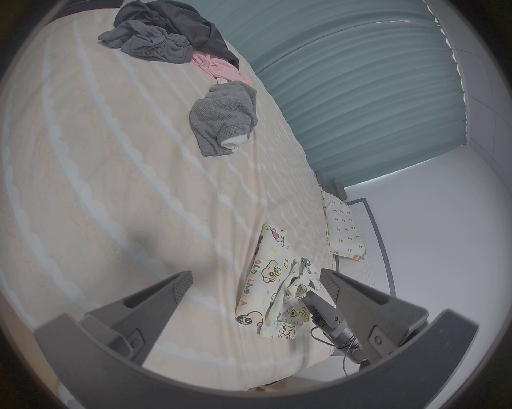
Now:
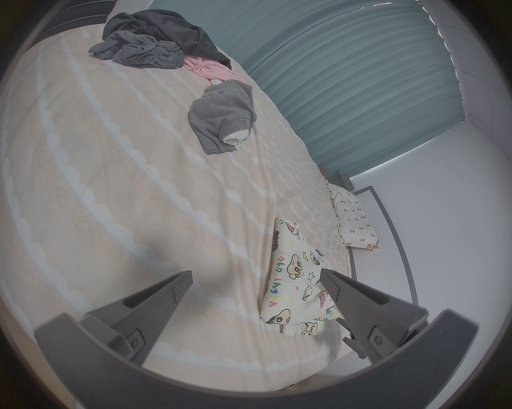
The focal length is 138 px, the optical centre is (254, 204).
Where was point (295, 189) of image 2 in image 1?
[287, 196]
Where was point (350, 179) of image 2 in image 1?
[345, 189]
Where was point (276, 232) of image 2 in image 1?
[260, 237]
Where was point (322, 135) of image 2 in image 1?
[322, 143]
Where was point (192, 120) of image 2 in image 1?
[192, 120]
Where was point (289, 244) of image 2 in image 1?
[270, 249]
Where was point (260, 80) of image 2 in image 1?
[267, 82]
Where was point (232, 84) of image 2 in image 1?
[237, 86]
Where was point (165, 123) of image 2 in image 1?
[165, 122]
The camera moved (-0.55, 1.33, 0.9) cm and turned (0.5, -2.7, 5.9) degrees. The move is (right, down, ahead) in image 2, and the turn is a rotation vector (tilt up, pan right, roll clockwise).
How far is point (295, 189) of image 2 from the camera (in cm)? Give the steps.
Same point in image 1: (287, 196)
Lens distortion: small
Without the rotation = (287, 196) rotated by (-0.5, 2.7, -5.9) degrees = (293, 193)
Parallax in y = 193 - 189 = 4 px, too small to triangulate
Depth ≈ 48.0 cm
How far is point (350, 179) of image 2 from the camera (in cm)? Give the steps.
Same point in image 1: (345, 189)
Lens distortion: too large to triangulate
Depth ≈ 158.6 cm
